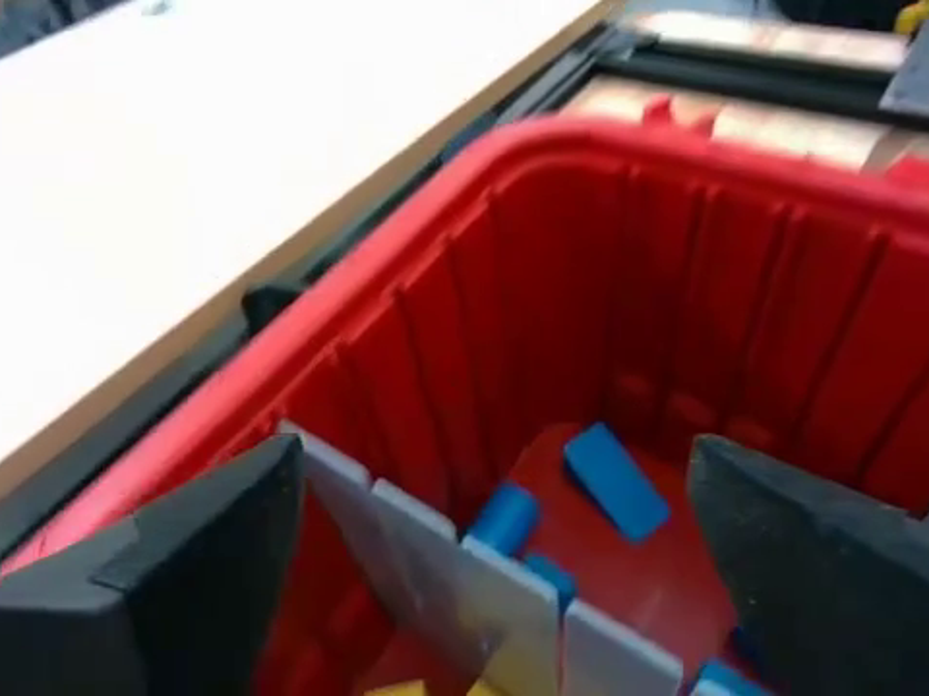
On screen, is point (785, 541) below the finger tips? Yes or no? Yes.
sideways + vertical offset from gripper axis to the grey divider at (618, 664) Lining up the fingers on the grey divider at (618, 664) means moving them 3 cm to the right and 7 cm down.
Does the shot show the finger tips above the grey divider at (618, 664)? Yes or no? Yes.
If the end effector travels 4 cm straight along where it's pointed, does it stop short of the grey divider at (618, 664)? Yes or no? no
